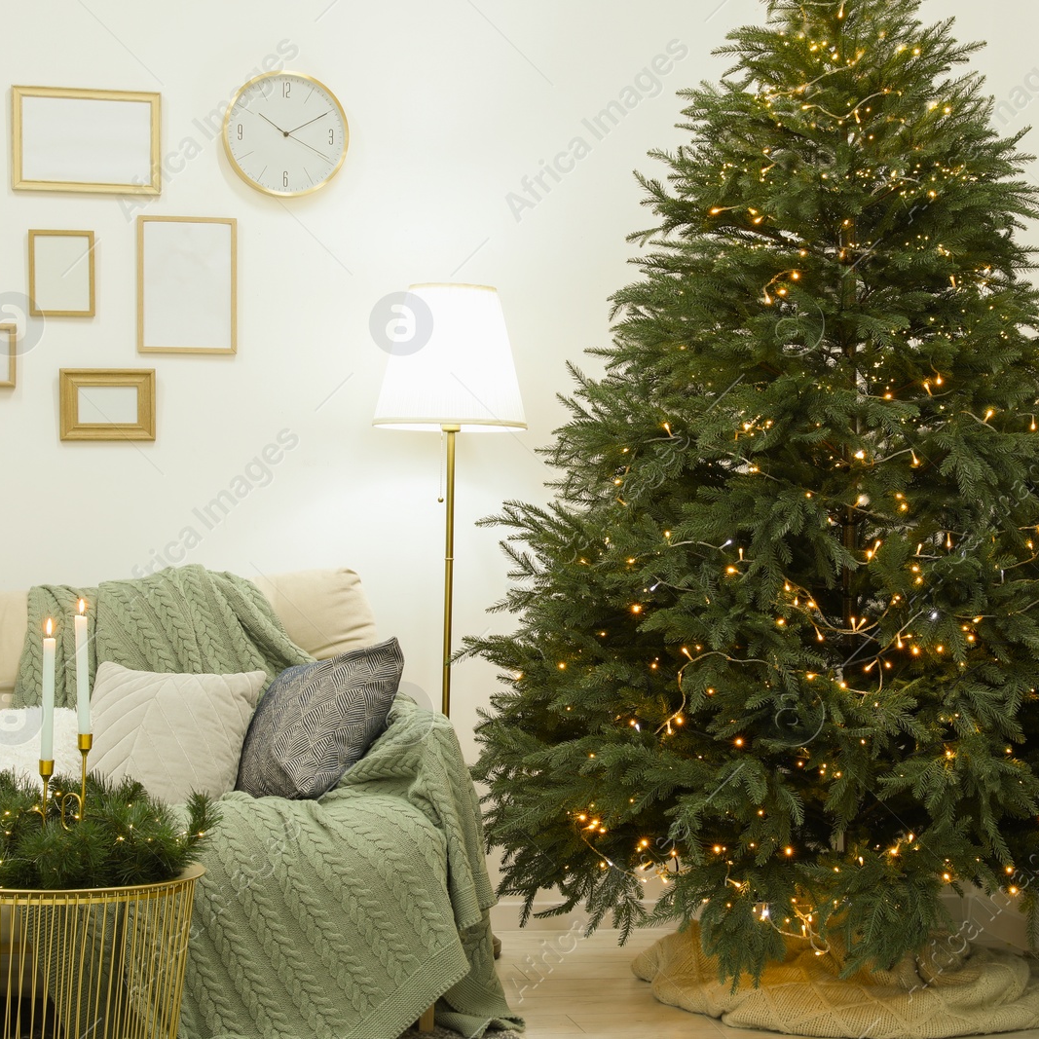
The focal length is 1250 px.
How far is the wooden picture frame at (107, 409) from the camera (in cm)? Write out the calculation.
Edge pixels: (60, 405), (154, 405)
Actual span ≈ 24.0 cm
Apparent span = 154 - 60 = 94 px
Distance = focal length * actual span / apparent span = 1250 * 24.0 / 94 = 319.1 cm
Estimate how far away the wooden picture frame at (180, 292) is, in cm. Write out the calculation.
Edge pixels: (186, 216), (186, 353)
Actual span ≈ 34.9 cm
Apparent span = 353 - 216 = 137 px
Distance = focal length * actual span / apparent span = 1250 * 34.9 / 137 = 318.4 cm
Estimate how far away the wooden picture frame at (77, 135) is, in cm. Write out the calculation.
Edge pixels: (12, 140), (160, 140)
Actual span ≈ 37.3 cm
Apparent span = 160 - 12 = 148 px
Distance = focal length * actual span / apparent span = 1250 * 37.3 / 148 = 315.0 cm
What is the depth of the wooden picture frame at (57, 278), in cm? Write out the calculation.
Edge pixels: (61, 230), (61, 316)
Actual span ≈ 21.5 cm
Apparent span = 316 - 230 = 86 px
Distance = focal length * actual span / apparent span = 1250 * 21.5 / 86 = 312.5 cm
